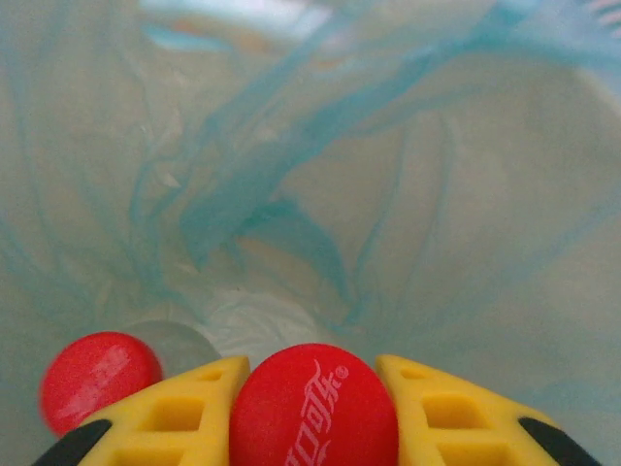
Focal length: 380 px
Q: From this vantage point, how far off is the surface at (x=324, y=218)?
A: 240 mm
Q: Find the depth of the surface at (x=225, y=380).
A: 77 mm
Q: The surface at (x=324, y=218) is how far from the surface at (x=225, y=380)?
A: 170 mm
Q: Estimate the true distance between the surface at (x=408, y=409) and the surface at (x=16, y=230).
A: 184 mm
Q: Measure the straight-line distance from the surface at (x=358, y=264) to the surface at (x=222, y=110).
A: 125 mm
